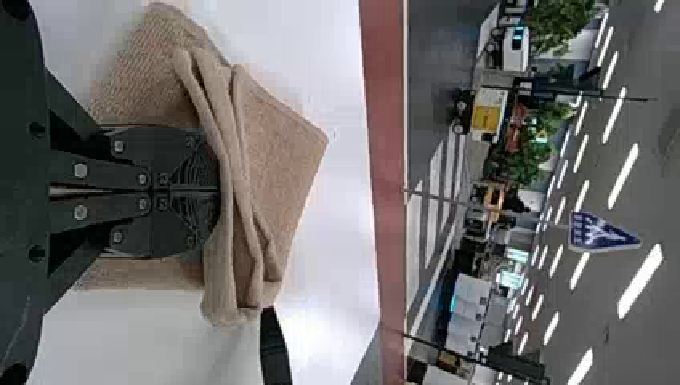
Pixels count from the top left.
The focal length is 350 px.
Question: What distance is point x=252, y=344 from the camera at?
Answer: 407 mm

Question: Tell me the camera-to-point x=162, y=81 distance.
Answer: 220 mm

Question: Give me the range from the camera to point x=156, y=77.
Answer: 217 mm

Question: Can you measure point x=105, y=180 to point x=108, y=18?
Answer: 116 mm

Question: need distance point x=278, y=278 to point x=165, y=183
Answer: 176 mm

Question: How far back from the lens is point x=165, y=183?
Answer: 182 mm

